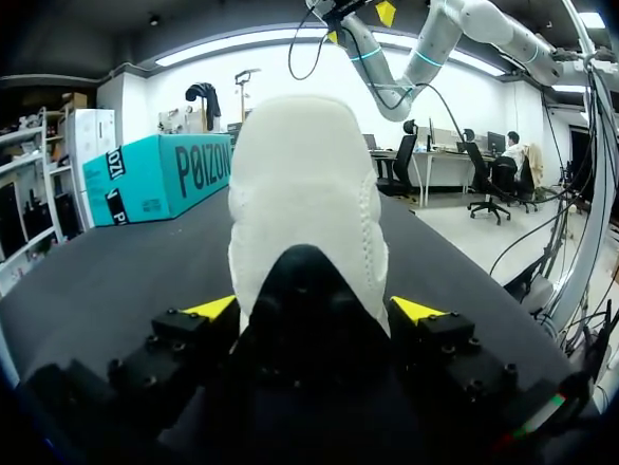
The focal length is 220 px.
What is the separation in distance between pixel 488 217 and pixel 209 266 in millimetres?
3172

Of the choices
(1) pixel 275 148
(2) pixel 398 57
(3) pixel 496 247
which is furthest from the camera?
(2) pixel 398 57

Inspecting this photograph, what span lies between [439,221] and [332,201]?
2.600 metres

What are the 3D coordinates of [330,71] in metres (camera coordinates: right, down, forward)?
(0.288, -2.260, 2.531)

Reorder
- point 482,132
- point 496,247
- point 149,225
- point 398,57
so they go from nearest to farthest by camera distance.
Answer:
1. point 149,225
2. point 496,247
3. point 398,57
4. point 482,132

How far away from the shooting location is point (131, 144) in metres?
0.288

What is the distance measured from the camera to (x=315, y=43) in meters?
2.362

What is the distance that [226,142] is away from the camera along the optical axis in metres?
0.626

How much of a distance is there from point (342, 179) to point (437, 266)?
16.2 cm

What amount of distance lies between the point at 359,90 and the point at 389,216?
313.1 centimetres

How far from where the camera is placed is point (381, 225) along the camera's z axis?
0.274 metres

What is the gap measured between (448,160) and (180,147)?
3650mm

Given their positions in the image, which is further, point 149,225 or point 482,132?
point 482,132

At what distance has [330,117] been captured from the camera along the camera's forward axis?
0.193ft

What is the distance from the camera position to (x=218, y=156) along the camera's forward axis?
0.567m

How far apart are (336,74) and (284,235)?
3.354 metres

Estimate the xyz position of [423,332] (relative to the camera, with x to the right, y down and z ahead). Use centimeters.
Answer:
(4.1, 3.7, 6.8)

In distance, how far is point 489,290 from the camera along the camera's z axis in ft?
0.434

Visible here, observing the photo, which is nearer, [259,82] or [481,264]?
[481,264]

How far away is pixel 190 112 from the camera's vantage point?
2.645 meters

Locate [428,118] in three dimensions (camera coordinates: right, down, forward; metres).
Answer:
(1.870, -1.764, 2.804)

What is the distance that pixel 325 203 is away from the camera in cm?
6.2

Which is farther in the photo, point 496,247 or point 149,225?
point 496,247
